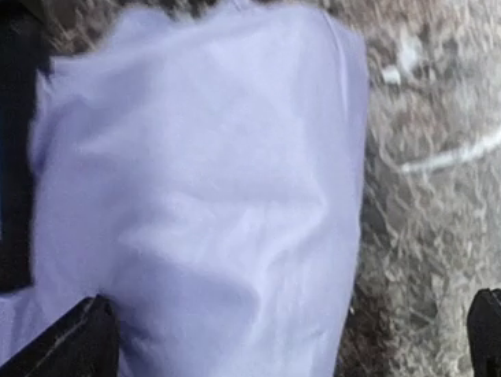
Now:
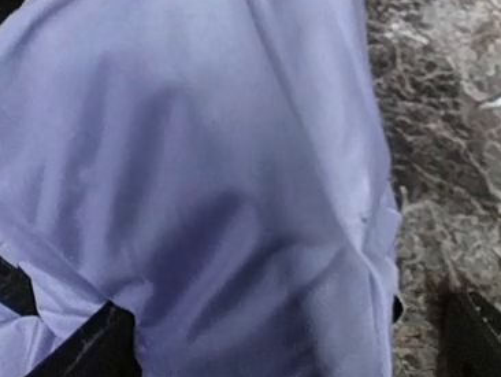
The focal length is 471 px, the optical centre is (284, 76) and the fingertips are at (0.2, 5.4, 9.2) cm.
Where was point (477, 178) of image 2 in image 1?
[379, 219]
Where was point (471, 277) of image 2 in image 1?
[365, 290]
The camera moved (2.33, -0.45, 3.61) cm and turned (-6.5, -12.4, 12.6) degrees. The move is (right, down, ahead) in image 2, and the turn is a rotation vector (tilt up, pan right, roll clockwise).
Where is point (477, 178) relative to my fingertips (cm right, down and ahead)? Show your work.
Match in image 1: (379, 219)
Lens distortion: significant, but it mostly cancels in the depth
With the camera's turn undone = (379, 219) rotated by (6.5, 12.4, -12.6) degrees = (512, 135)
Shift in y = 135 - 178 = -43 px
Pixels from centre = 135 - 76 = 59 px
Depth = (focal length * move down - pixels from centre * move ahead) / shift = (471 * (-0.45) - 59 * 3.61) / (-43) = (-211.95 - 212.99) / (-43) = -424.94 / (-43) = 9.9 cm
Right of the camera ~ 4.4 cm
Down from the camera ~ 2.3 cm
From the fingertips = (right, down, depth) - fingertips = (4.4, 2.3, 9.9) - (0.2, 5.4, 9.2) = (4.2, -3.1, 0.7) cm
Would closing now pinch that exact spot? no
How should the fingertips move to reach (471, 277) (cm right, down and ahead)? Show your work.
Match in image 1: (365, 290)
Lens distortion: significant, but it mostly cancels in the depth
With the camera's turn undone = (365, 290) rotated by (6.5, 12.4, -12.6) degrees = (511, 207)
Shift in y = 207 - 277 = -70 px
Pixels from centre = 207 - 76 = 131 px
Depth = (focal length * move down - pixels from centre * move ahead) / shift = (471 * (-0.45) - 131 * 3.61) / (-70) = (-211.95 - 472.91) / (-70) = -684.86 / (-70) = 9.8 cm
Right of the camera ~ 4.4 cm
Down from the camera ~ 4.7 cm
From the fingertips = (right, down, depth) - fingertips = (4.4, 4.7, 9.8) - (0.2, 5.4, 9.2) = (4.2, -0.7, 0.6) cm
Would closing now pinch that exact spot? maybe
